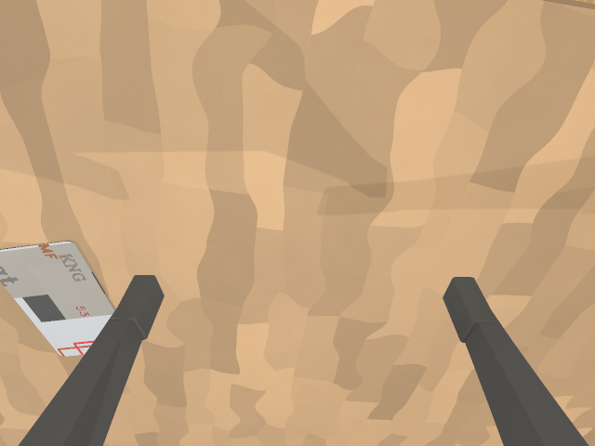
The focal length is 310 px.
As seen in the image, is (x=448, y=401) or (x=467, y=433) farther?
(x=467, y=433)

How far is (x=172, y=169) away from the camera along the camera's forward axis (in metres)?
0.143

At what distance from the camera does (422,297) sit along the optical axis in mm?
183

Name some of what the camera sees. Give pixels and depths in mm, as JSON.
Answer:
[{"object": "card", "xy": [57, 294], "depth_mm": 180}]

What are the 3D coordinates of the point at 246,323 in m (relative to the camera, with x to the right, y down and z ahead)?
(-0.032, 0.063, 0.194)

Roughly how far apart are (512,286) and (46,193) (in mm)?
250

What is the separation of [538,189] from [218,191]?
6.00 inches

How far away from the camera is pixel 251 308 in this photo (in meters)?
0.187

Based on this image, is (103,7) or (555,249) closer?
(103,7)

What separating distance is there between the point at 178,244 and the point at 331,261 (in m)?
0.082

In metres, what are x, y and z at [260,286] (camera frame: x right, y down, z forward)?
(-0.021, 0.037, 0.178)

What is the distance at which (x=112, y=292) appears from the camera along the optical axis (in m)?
0.180

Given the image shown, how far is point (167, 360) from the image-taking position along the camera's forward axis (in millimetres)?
211

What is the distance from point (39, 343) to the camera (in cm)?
20.2

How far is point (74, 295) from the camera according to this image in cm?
18.0

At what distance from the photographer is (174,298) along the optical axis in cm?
18.3

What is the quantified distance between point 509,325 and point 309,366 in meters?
0.131

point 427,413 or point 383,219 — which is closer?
point 383,219
